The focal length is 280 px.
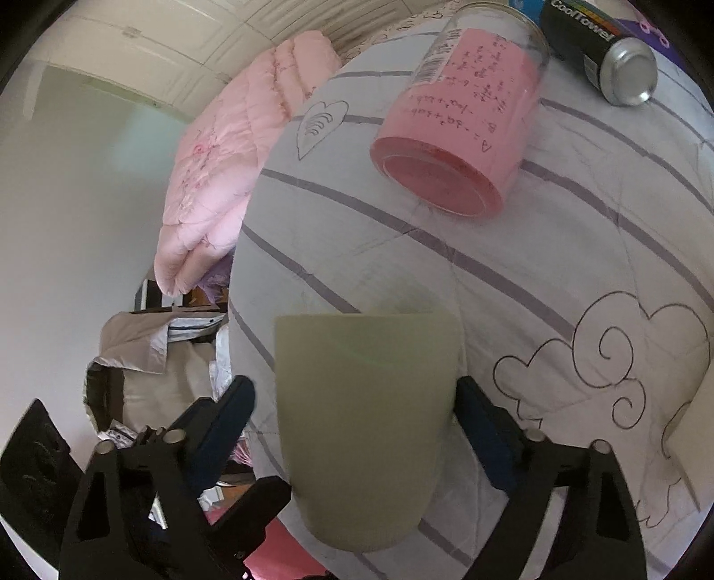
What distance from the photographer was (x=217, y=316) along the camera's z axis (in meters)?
0.79

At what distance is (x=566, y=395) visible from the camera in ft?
0.31

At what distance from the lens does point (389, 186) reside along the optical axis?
0.534ft

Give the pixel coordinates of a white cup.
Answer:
(692,424)

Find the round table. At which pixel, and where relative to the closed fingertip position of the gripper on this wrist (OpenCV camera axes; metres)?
(513, 250), offset (0.080, -0.064, -0.011)

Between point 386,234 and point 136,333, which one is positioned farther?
point 136,333

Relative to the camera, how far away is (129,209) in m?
1.91

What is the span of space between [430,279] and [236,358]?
0.590 ft

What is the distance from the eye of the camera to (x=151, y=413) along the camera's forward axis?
1.857 feet

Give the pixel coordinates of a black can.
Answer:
[603, 54]

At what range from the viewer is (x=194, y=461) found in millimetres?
63

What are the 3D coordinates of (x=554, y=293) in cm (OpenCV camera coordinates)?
(9.5, -0.6, 10.4)

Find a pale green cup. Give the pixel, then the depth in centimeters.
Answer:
(362, 415), 8.7 centimeters

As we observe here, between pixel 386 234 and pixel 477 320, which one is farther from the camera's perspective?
pixel 386 234

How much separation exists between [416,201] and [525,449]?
139mm

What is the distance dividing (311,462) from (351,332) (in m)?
0.05

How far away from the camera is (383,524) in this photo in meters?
0.09

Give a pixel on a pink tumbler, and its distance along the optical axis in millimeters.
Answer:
(464, 130), 80 millimeters

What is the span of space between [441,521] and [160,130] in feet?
11.80

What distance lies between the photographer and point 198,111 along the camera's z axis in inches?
54.15

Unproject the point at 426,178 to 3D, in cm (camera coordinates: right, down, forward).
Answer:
(3.4, -5.8, 11.2)

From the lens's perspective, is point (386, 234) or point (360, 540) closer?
point (360, 540)
